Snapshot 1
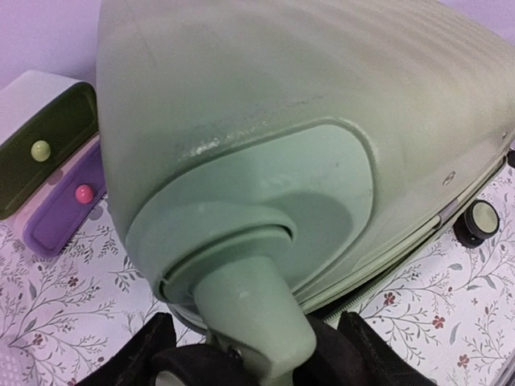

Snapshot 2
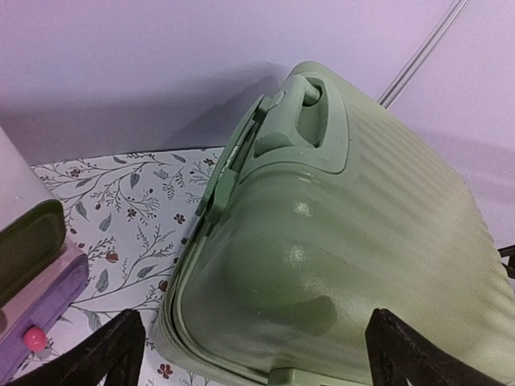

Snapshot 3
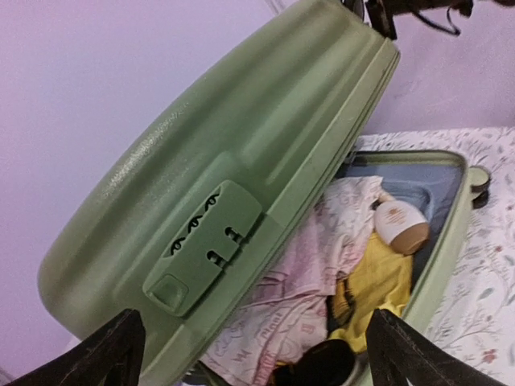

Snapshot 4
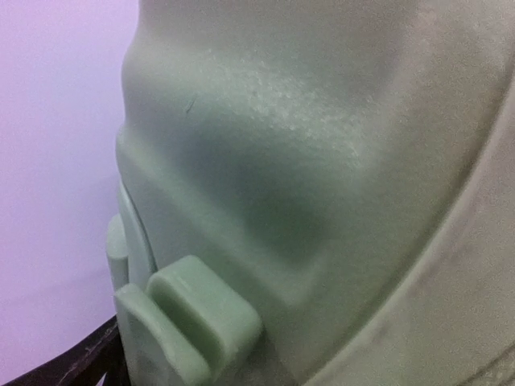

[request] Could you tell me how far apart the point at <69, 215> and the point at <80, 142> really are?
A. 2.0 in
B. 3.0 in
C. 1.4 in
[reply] B
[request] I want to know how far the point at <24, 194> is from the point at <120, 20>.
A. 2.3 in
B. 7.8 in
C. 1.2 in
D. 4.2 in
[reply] B
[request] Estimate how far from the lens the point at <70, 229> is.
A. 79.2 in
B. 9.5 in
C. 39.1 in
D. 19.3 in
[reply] B
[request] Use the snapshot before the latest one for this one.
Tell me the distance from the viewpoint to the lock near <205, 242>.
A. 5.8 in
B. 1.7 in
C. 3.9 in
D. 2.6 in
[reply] A
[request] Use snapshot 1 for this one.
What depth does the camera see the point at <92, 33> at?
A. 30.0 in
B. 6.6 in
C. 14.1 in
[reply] C
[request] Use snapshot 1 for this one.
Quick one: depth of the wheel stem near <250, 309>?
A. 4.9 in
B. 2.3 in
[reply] B
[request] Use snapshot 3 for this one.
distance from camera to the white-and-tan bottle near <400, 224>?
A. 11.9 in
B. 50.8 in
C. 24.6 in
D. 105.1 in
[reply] A
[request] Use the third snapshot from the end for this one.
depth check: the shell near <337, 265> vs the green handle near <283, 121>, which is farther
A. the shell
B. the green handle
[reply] B
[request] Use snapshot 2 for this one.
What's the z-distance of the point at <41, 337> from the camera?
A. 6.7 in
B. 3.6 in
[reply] A
